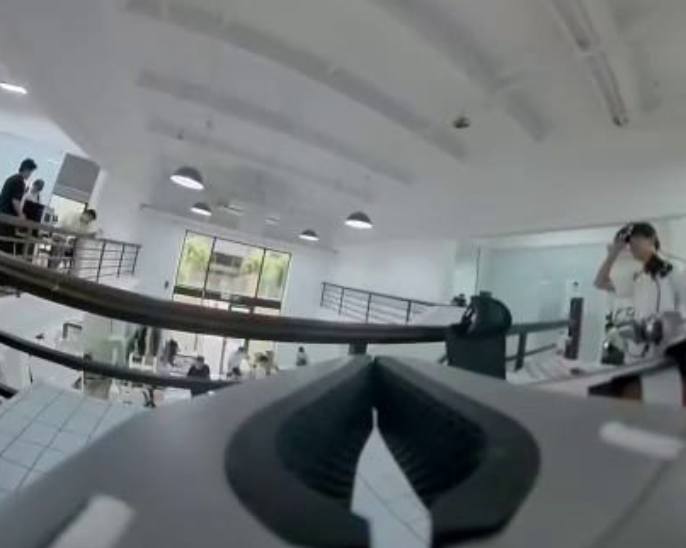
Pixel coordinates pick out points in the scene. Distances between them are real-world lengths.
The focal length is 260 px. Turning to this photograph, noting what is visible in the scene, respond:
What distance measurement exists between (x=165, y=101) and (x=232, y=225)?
2865 mm

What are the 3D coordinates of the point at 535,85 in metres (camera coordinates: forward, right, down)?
(1.918, 2.139, -2.033)

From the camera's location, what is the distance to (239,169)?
15.808ft

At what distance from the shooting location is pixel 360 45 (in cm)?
207.1

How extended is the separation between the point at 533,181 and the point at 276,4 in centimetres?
398.6

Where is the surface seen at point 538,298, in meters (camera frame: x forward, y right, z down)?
(4.225, 3.746, 0.602)

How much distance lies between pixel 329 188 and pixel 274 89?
2.497 meters

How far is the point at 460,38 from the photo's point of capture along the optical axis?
5.463 ft

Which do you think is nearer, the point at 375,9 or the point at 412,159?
the point at 375,9

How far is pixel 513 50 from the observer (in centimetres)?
160.8

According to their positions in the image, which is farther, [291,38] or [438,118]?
[438,118]

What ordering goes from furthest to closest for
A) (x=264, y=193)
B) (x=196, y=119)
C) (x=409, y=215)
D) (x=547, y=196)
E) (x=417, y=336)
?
1. (x=264, y=193)
2. (x=409, y=215)
3. (x=196, y=119)
4. (x=547, y=196)
5. (x=417, y=336)

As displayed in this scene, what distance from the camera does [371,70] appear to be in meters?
2.403

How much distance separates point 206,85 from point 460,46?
3.339m

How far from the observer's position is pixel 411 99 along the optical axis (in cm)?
273.4

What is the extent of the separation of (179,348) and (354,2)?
6595 mm

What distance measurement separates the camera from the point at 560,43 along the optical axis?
51.16 inches

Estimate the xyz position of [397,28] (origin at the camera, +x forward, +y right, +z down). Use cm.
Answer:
(177.0, 49.3, -237.1)

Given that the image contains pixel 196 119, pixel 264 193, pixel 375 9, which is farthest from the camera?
pixel 264 193

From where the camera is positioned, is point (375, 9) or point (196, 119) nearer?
point (375, 9)

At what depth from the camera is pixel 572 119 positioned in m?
2.160

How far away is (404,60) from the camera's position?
2160 mm

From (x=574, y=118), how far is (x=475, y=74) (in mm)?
1552
